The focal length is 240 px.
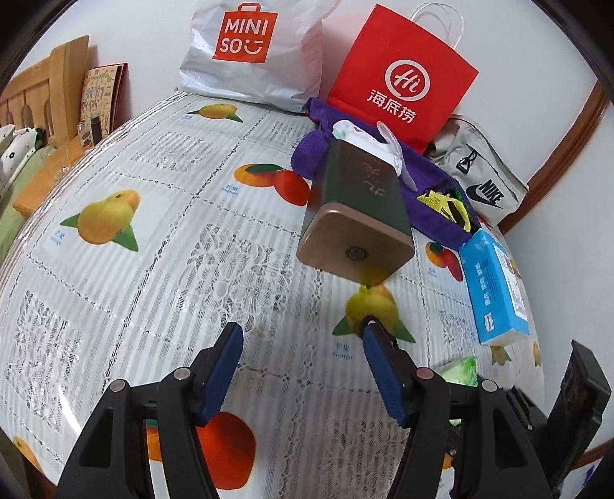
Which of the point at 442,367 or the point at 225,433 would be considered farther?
the point at 442,367

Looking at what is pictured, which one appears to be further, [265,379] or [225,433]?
[265,379]

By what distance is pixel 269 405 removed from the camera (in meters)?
0.128

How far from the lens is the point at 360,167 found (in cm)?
19.4

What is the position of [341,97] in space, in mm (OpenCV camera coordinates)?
(71, -316, 355)

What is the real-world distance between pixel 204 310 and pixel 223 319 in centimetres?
1.4

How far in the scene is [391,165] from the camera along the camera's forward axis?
229 mm

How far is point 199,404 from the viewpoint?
63 millimetres

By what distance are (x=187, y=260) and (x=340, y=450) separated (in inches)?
6.83

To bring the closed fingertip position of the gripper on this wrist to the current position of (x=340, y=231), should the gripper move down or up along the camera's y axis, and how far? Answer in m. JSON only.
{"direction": "up", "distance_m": 0.059}

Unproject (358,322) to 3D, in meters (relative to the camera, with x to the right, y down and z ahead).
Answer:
(0.044, 0.045, 0.184)

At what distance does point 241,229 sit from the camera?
19.0 cm

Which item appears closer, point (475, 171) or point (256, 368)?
point (256, 368)

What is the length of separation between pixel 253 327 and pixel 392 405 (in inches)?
4.10

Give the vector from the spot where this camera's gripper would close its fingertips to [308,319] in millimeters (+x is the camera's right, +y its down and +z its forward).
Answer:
(4, 4, 39)

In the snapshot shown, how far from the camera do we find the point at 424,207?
267 mm

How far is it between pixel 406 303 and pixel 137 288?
23.2 cm

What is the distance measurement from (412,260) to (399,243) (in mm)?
111

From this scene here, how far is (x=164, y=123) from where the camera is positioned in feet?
0.761

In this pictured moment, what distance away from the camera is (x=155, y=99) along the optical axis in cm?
41.9

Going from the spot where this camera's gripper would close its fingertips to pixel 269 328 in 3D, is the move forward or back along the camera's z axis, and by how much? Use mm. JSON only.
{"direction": "forward", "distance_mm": 24}

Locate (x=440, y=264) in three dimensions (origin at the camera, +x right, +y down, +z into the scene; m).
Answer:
(0.182, -0.003, 0.277)

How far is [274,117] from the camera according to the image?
0.325 meters

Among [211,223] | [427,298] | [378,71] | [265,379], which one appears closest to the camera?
[265,379]

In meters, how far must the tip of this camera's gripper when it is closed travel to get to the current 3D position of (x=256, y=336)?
0.037

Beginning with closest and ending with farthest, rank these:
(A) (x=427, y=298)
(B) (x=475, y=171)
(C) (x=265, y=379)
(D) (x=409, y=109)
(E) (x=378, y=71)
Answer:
(C) (x=265, y=379)
(A) (x=427, y=298)
(E) (x=378, y=71)
(D) (x=409, y=109)
(B) (x=475, y=171)

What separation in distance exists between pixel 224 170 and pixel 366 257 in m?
0.165
